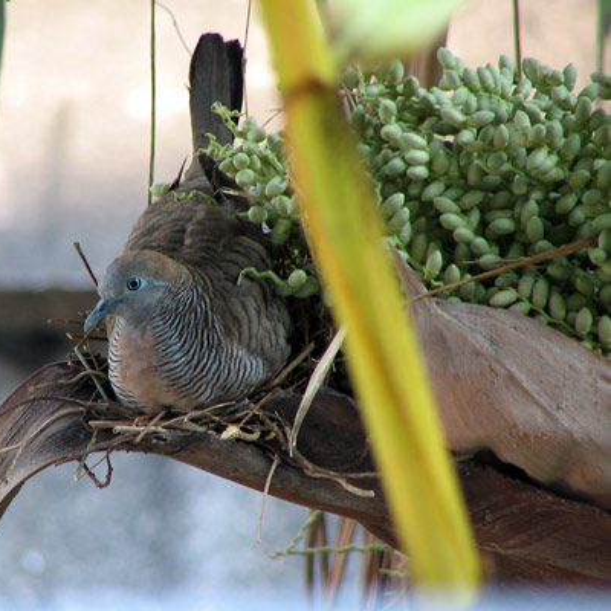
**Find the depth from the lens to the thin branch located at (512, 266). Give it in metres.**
approximately 0.583 m

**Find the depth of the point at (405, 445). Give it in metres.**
approximately 0.329 m

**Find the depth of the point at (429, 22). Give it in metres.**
approximately 0.321 m

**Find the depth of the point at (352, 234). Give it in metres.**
approximately 0.329 m

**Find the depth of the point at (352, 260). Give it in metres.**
approximately 0.330 m

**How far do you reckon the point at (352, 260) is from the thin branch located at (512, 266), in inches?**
approximately 10.6 in

